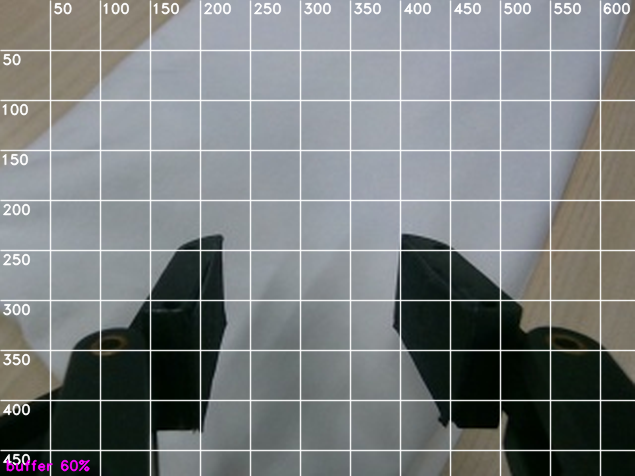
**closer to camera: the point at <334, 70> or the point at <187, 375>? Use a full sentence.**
The point at <334, 70> and the point at <187, 375> differ in depth, and the closer of them is the point at <187, 375>.

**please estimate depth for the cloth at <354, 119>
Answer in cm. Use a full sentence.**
From the viewpoint of this photo, the cloth at <354, 119> is 17.6 cm away.

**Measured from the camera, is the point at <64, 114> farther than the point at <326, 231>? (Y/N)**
Y

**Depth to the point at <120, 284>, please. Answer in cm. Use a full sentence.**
The estimated depth of the point at <120, 284> from the camera is 14.1 cm.

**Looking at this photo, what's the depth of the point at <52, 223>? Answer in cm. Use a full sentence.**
Measured from the camera, the point at <52, 223> is 15.2 cm away.

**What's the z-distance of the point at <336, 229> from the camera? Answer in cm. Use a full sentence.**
Seen from the camera, the point at <336, 229> lies at a depth of 15.2 cm.

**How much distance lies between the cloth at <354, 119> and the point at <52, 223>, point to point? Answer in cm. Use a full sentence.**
The cloth at <354, 119> and the point at <52, 223> are 12.3 cm apart.

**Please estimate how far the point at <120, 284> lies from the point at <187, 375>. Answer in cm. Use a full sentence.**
The straight-line distance between the point at <120, 284> and the point at <187, 375> is 8.3 cm.

